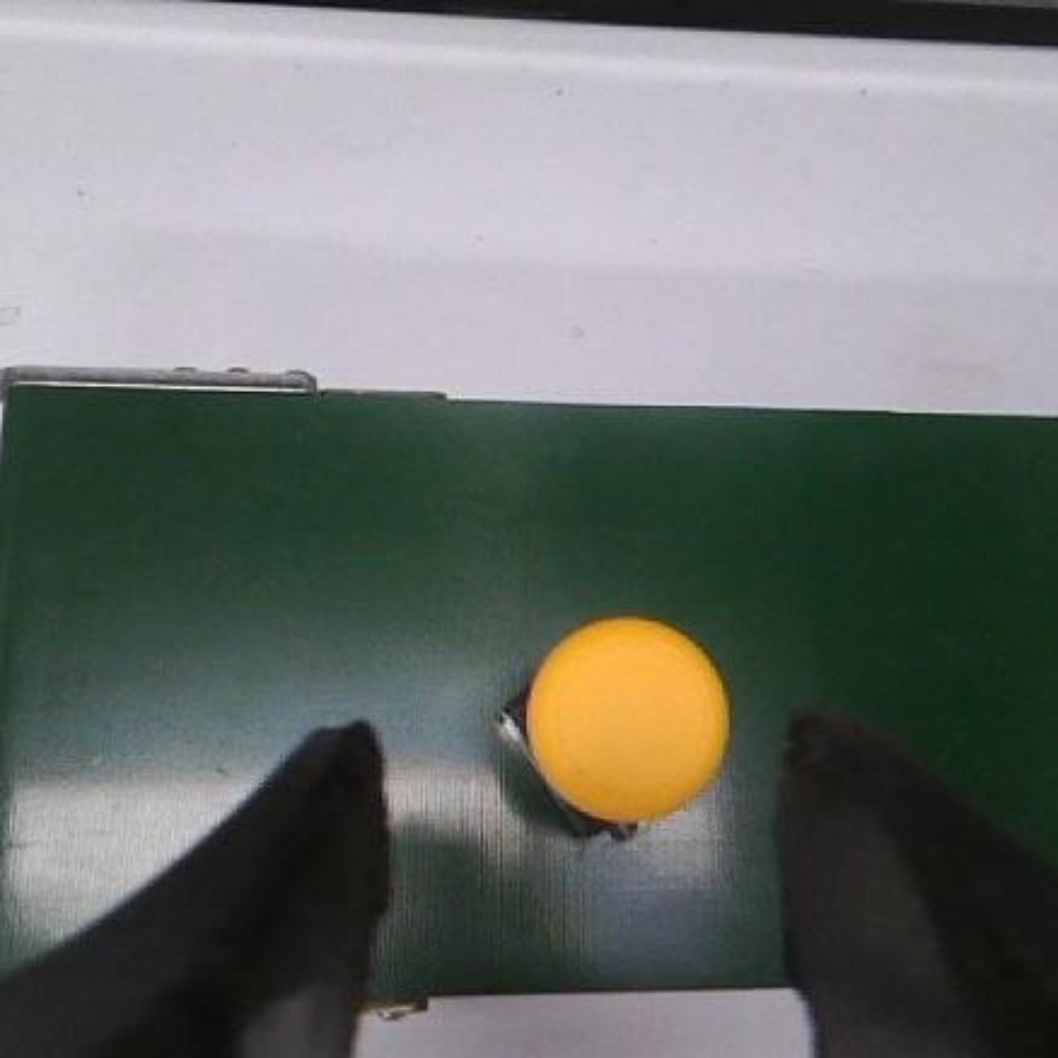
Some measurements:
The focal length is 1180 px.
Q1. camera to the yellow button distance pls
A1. 7.6 inches.

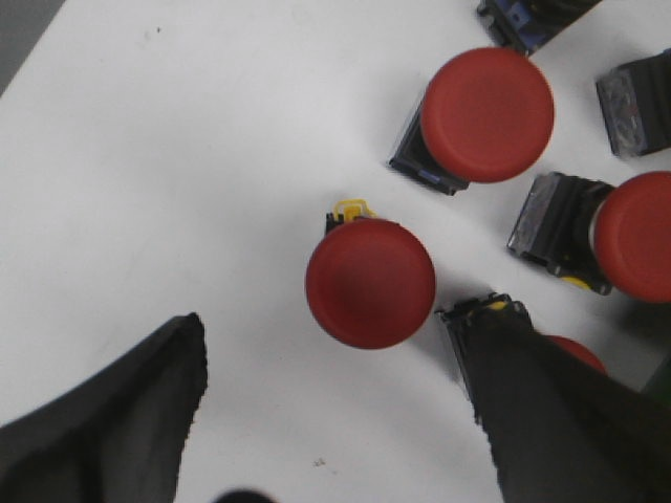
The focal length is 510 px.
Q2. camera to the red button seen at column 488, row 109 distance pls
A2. 5.8 inches.

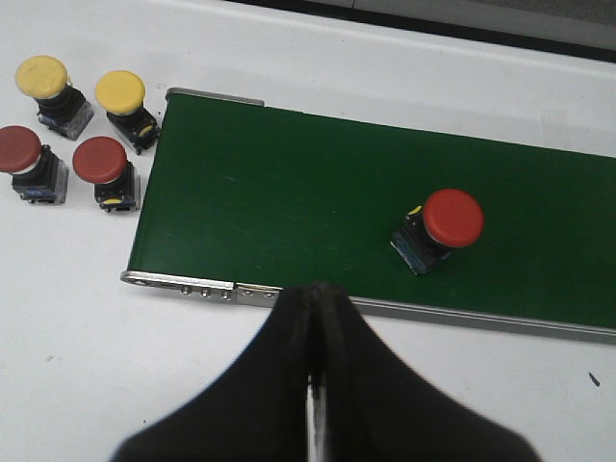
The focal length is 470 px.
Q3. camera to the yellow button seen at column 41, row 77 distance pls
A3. 14.5 inches.

